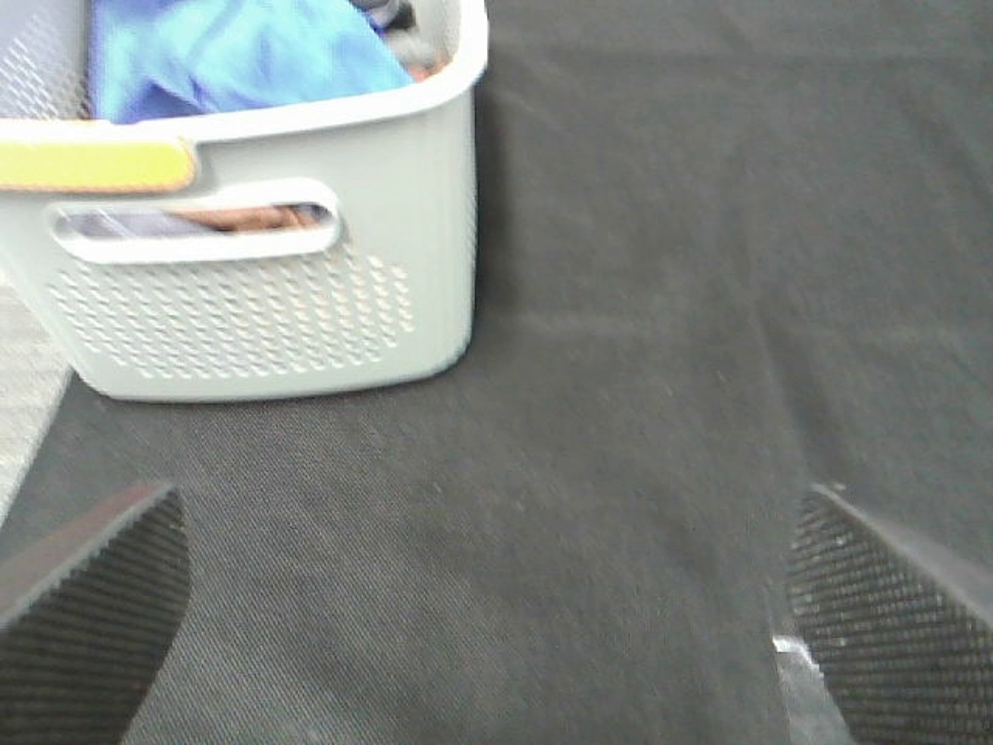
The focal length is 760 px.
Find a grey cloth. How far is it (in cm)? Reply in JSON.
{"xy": [522, 547], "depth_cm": 38.7}
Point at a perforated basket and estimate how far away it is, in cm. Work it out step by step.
Pixel: (360, 301)
Edges: (47, 326), (474, 168)
Span in the image = √((474 − 47)² + (326 − 168)²) = 455 px
True span ≈ 22.6 cm
Distance from the camera = focal length × true span ÷ span in the image = 760 × 22.6 ÷ 455 = 37.7 cm
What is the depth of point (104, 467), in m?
0.420
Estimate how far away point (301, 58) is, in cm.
52.0
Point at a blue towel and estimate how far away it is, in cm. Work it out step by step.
Pixel: (166, 58)
Edges: (90, 62), (397, 62)
Span in the image = 397 − 90 = 307 px
True span ≈ 20.1 cm
Distance from the camera = focal length × true span ÷ span in the image = 760 × 20.1 ÷ 307 = 49.8 cm
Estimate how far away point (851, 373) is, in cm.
45.8
